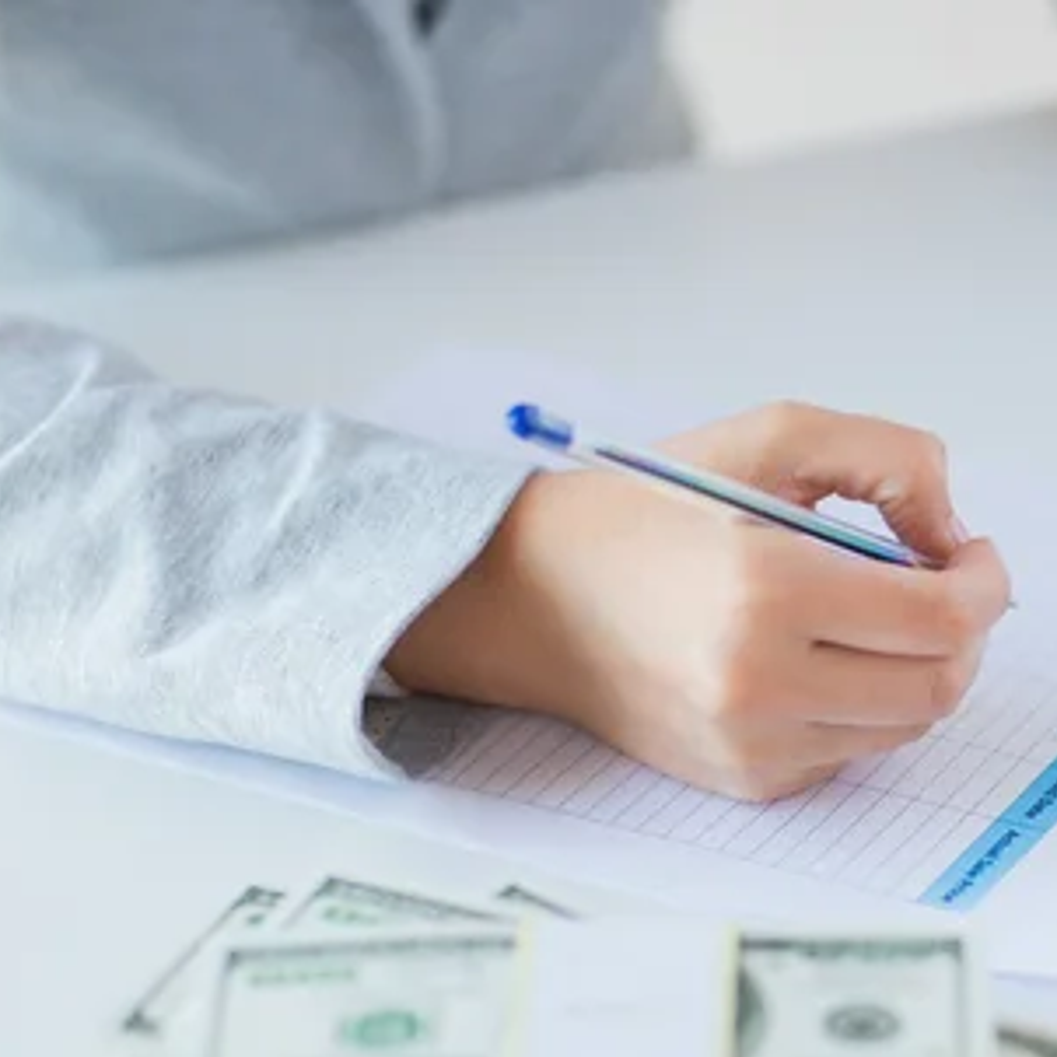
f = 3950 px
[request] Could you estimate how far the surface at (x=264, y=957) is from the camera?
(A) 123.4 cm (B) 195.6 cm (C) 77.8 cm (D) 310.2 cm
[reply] (C)
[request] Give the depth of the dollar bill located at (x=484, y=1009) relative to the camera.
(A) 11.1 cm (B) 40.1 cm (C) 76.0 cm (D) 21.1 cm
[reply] (C)
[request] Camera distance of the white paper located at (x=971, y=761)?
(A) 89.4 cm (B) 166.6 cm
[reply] (A)
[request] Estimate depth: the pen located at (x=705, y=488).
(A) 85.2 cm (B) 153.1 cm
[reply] (A)
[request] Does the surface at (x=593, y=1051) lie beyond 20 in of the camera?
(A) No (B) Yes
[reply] (B)
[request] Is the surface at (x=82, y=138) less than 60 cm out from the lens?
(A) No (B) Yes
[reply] (A)
